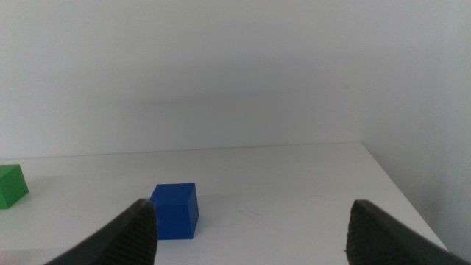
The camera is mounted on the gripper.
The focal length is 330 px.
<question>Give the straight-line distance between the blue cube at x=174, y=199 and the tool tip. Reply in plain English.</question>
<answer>The Euclidean distance from the gripper fingertips to the blue cube at x=174, y=199 is 29.8 cm.</answer>
